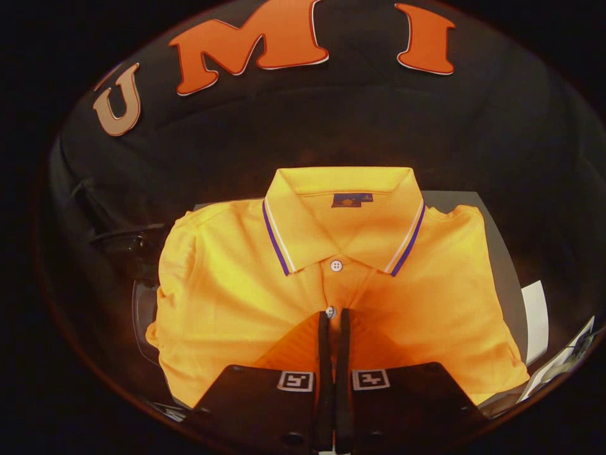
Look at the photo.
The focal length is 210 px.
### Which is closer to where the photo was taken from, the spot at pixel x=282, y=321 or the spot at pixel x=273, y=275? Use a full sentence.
Comparing how far the spot at pixel x=282, y=321 and the spot at pixel x=273, y=275 are from the camera, the nearer is the spot at pixel x=282, y=321.

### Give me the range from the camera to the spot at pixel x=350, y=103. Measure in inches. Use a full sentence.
The camera is separated from the spot at pixel x=350, y=103 by 16.6 inches.

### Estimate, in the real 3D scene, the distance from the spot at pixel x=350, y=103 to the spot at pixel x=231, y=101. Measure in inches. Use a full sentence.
The Euclidean distance from the spot at pixel x=350, y=103 to the spot at pixel x=231, y=101 measures 11.8 inches.

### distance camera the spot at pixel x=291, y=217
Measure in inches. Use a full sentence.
The camera sees the spot at pixel x=291, y=217 at a depth of 8.7 inches.

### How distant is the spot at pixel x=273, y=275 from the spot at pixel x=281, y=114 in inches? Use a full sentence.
The spot at pixel x=273, y=275 lies at a distance from the spot at pixel x=281, y=114 of about 18.3 inches.

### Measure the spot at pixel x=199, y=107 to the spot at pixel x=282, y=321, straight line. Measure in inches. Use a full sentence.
Taking depth into account, the spot at pixel x=199, y=107 and the spot at pixel x=282, y=321 are 22.9 inches apart.

